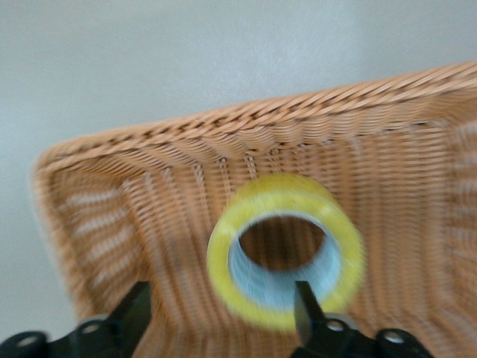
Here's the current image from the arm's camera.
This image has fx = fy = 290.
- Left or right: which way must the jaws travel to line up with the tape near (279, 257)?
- Right
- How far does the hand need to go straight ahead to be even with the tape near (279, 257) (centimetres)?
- 9.5 centimetres
